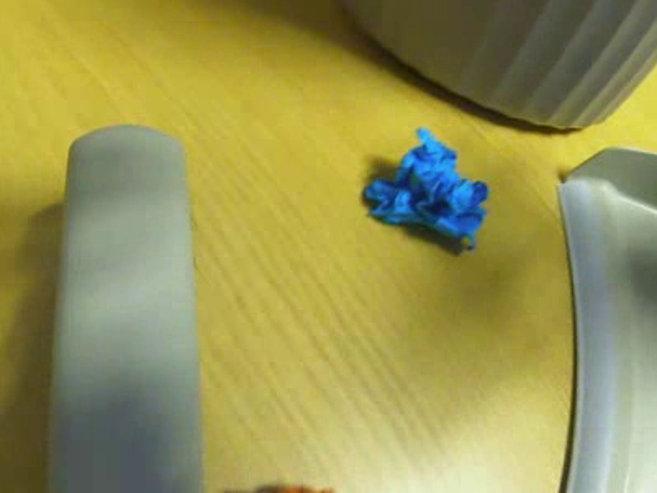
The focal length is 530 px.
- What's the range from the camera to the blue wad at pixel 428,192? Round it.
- 19 centimetres
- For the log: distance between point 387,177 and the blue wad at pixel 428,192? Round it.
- 2 centimetres
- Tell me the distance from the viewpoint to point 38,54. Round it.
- 20 centimetres
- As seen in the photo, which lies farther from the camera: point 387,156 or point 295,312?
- point 387,156
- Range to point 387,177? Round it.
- 21 centimetres
